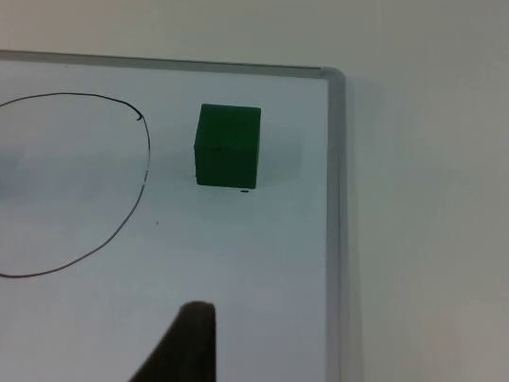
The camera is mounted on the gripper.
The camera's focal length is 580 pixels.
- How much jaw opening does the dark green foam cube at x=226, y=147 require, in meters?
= 0.050
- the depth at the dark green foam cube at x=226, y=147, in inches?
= 17.8
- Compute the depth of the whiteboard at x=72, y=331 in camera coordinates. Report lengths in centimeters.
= 40.5
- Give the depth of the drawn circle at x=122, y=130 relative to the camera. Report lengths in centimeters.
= 53.7
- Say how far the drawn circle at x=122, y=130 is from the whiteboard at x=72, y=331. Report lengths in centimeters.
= 20.2
